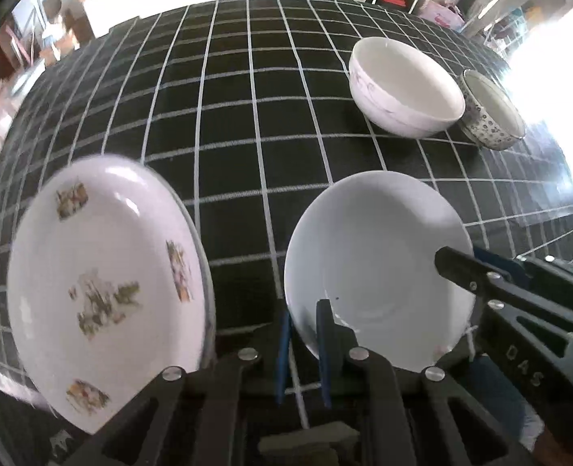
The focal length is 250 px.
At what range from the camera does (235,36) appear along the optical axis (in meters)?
0.203

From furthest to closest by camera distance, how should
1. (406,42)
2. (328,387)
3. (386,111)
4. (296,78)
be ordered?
(406,42) → (296,78) → (386,111) → (328,387)

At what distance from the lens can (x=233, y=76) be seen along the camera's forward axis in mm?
184

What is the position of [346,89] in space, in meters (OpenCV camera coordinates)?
(0.051, -0.128, 0.188)

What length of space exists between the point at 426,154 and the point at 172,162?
201 mm

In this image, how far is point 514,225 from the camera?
6.75 inches

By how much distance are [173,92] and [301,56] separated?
12.6cm

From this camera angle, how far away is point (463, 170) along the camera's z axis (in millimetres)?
179

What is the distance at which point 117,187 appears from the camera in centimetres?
12.4

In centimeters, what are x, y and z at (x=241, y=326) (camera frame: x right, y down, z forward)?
(-2.6, 5.3, 13.4)

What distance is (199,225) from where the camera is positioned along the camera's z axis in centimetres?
14.7

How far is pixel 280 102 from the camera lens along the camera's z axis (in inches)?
7.01

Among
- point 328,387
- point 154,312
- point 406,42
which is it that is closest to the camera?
point 328,387

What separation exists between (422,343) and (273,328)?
97mm

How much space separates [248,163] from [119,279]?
11.3cm

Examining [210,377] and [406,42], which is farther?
[406,42]

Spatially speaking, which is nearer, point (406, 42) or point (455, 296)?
point (455, 296)

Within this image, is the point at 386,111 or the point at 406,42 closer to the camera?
the point at 386,111

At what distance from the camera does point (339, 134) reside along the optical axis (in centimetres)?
17.3

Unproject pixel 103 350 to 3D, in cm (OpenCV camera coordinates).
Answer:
(-11.8, 7.2, 11.1)

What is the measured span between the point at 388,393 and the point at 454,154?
215mm

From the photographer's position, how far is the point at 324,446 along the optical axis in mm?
111

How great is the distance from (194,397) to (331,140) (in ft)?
0.571
